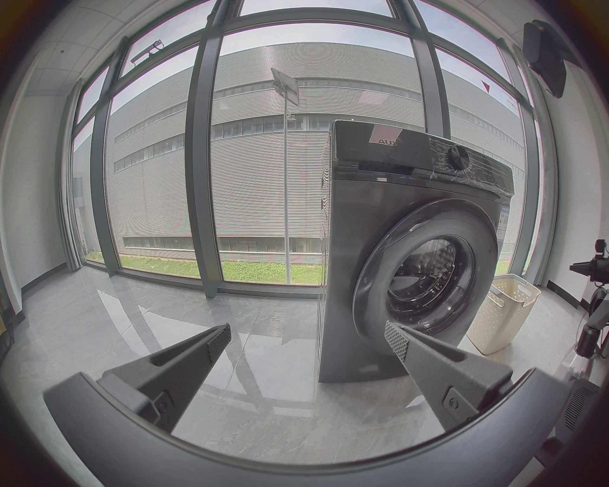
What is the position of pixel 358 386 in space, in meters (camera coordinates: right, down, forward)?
(0.213, 0.556, 0.495)

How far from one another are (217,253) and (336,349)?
0.983m

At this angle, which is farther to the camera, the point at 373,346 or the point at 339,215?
the point at 373,346

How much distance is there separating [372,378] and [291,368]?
332 millimetres

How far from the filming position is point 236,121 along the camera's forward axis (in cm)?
83.9

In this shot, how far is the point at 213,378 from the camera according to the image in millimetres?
503

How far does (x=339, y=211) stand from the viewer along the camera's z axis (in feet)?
1.050

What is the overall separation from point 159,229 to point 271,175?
1.020m

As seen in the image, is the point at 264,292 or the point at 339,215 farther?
the point at 264,292

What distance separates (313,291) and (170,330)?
0.914 m

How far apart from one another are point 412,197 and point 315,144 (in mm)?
754

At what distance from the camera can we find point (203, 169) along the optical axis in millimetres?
867

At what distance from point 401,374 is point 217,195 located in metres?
1.361

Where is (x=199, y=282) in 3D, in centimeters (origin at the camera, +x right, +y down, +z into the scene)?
(-81.1, 30.1, 113.4)

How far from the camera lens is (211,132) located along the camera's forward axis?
2.809 ft

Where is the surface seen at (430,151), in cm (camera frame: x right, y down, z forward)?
(26.6, -19.3, 26.5)

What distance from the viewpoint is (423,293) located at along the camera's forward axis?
472 millimetres

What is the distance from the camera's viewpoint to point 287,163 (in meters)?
0.903

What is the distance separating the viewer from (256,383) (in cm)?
51.3

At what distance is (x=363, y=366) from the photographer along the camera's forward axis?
18.45 inches

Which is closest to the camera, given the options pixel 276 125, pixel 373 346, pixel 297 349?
pixel 373 346

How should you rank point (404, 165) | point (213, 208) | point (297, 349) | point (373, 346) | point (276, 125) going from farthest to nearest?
point (213, 208) > point (276, 125) > point (297, 349) > point (373, 346) > point (404, 165)

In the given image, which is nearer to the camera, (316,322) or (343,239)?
(343,239)
